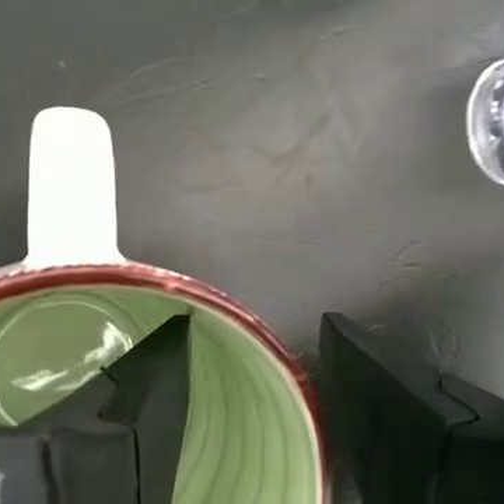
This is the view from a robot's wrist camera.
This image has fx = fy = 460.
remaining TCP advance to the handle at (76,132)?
7.8cm
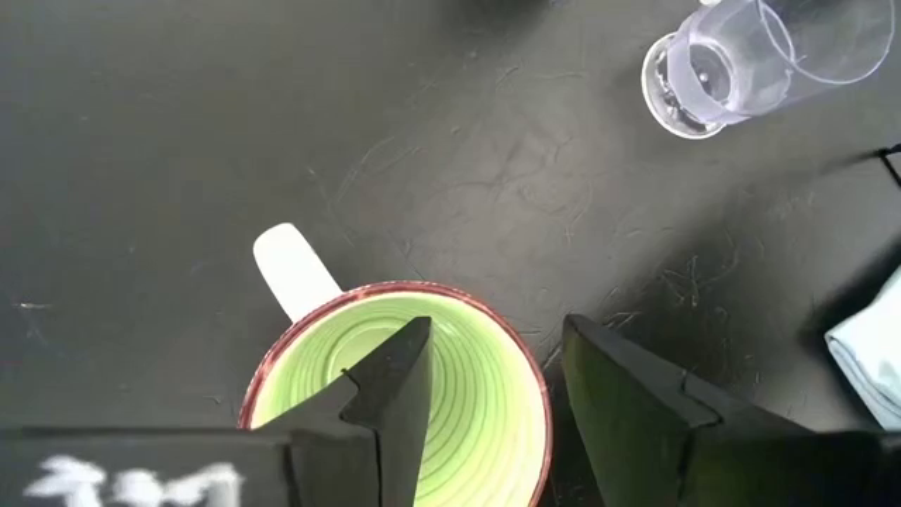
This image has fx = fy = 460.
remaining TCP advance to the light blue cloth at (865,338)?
14.7cm
